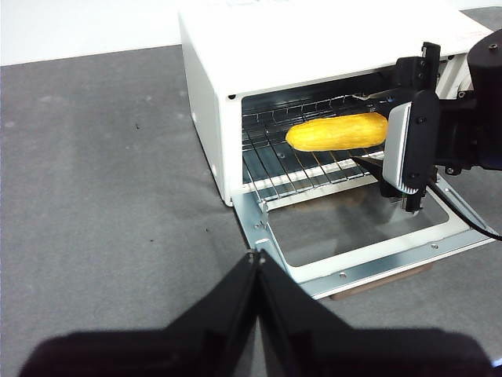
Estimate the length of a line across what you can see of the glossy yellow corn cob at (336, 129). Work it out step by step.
True size ≈ 3.9 cm
Opposite edges: (335, 117), (338, 149)
Apparent size = sqrt((338 - 335)^2 + (149 - 117)^2) = 32 px
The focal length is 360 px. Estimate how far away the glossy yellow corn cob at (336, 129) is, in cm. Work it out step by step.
Distance = focal length * true size / apparent size = 360 * 3.9 / 32 = 43.9 cm
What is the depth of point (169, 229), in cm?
47.8
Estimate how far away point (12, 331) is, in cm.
38.7
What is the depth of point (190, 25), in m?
0.427
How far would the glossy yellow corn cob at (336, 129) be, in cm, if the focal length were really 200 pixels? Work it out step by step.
Distance = focal length * true size / apparent size = 200 * 3.9 / 32 = 24.4 cm
